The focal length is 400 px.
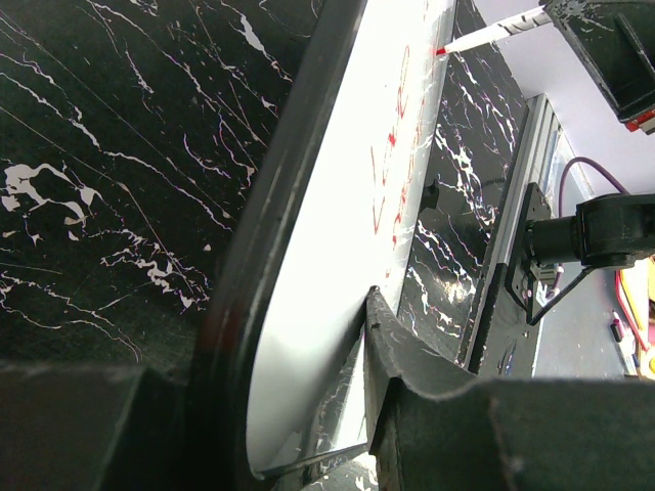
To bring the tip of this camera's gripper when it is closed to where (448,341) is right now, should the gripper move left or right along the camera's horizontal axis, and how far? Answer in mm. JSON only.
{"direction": "right", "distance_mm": 129}

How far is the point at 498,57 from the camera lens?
1.972 feet

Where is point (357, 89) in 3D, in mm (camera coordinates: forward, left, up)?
(98, -7, 39)

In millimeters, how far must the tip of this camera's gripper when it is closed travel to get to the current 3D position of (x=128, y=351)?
136

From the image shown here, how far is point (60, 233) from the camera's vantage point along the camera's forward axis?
0.21 metres

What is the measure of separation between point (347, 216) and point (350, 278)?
0.02 m

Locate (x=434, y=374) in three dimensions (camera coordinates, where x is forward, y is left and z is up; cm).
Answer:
(7.5, -2.0, -2.4)

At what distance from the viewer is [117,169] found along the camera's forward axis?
0.23 metres

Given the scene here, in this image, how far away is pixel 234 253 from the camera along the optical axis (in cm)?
7.2

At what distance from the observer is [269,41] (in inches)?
12.33

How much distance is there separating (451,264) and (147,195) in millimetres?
325

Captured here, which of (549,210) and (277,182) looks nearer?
(277,182)

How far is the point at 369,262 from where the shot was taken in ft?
0.46

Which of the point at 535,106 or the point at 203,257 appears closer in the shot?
the point at 203,257

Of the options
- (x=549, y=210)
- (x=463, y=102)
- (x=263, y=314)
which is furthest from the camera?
(x=549, y=210)

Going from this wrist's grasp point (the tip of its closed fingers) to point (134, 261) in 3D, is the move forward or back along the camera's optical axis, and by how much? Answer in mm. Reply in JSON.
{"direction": "forward", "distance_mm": 79}

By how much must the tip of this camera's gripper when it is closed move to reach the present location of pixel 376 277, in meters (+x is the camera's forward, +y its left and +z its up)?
(0.006, -0.020, 0.008)

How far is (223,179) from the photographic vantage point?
272 millimetres

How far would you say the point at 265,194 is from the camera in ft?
0.25

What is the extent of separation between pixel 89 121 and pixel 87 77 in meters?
0.03

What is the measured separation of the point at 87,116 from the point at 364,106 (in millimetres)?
189

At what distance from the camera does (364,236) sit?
0.424ft

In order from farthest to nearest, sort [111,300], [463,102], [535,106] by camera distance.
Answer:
[535,106], [463,102], [111,300]

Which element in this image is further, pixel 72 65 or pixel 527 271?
pixel 527 271

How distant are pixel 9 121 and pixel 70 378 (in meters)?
0.23

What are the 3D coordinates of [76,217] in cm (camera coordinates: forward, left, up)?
(21.2, 13.6, 1.7)
